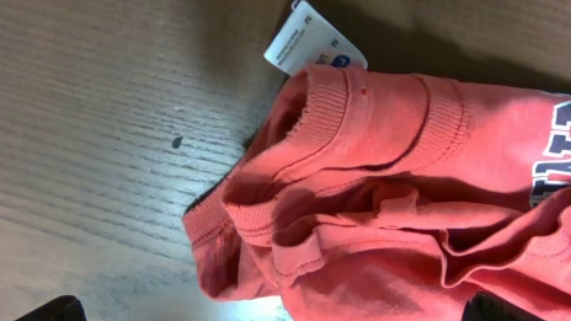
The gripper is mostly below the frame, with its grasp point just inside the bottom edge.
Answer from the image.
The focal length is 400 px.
> How far the fingers are from the white label at x=309, y=42? Give it in cm. Leave out the unit.
12.0
